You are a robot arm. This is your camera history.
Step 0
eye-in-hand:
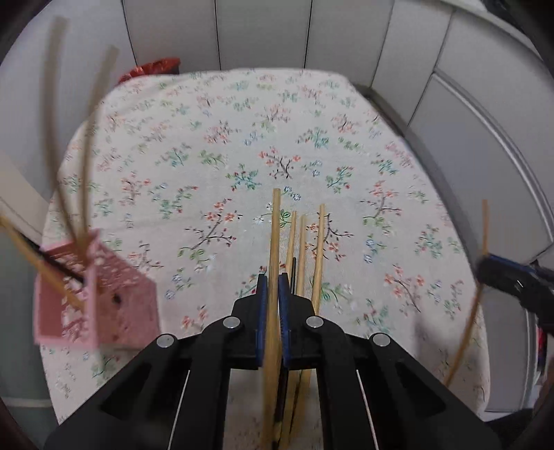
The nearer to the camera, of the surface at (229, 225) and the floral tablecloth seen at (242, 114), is the surface at (229, 225).
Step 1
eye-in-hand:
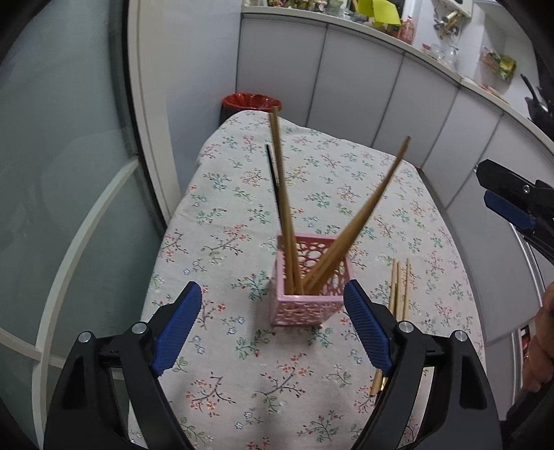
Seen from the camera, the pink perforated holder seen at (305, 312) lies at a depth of 8 inches.
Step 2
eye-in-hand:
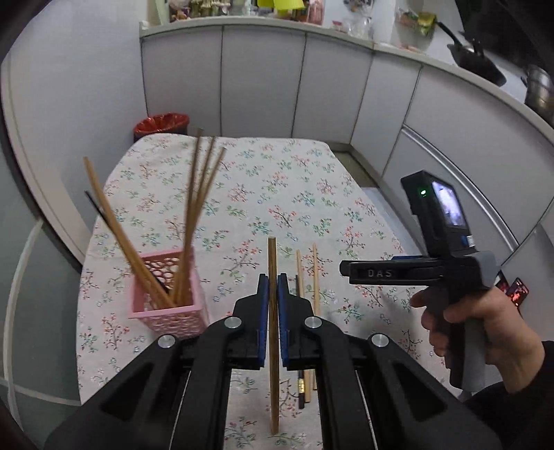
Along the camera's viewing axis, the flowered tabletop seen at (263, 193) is 18 inches out.
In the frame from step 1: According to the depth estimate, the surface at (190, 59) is 17 inches from the camera.
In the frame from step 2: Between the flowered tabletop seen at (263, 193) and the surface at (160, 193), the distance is 9 inches.
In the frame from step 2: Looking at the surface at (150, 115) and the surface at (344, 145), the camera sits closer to the surface at (150, 115).
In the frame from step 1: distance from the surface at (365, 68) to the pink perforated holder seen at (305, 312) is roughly 43 inches
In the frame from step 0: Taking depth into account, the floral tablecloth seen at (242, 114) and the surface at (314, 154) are 6 inches apart.
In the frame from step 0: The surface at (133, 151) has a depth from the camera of 11 inches.
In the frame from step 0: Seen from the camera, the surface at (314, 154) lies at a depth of 11 inches.
